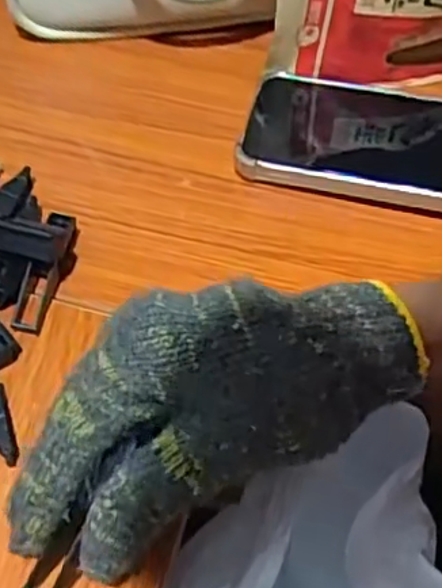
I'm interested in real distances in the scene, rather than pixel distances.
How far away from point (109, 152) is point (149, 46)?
0.318ft

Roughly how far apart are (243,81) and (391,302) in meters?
0.24

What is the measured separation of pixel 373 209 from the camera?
405mm

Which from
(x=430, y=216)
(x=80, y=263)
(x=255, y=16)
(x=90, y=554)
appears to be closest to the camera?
(x=90, y=554)

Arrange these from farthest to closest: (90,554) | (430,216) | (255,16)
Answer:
(255,16) > (430,216) > (90,554)

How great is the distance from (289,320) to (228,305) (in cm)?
2.1

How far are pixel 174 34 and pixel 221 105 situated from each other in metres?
0.07

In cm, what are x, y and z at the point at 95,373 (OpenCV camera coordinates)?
(-4.1, 2.6, 24.9)

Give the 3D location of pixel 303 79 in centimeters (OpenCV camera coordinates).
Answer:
(4.6, -12.0, 45.3)

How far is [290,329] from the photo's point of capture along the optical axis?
248 mm

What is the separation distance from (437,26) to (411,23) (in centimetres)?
1.6

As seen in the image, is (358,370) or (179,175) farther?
(179,175)

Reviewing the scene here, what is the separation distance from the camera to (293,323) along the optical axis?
0.25m

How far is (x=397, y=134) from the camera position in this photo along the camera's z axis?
1.613ft

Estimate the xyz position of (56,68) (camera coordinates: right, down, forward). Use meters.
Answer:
(-0.098, -0.132, 0.466)

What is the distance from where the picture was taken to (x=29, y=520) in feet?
0.81

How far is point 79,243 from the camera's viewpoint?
375mm

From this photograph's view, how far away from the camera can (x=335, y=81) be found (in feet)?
1.48

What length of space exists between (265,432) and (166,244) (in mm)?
159

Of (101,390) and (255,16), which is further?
(255,16)

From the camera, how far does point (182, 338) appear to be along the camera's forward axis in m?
0.24

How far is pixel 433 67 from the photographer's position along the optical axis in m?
0.47

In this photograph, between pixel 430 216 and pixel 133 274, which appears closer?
pixel 133 274
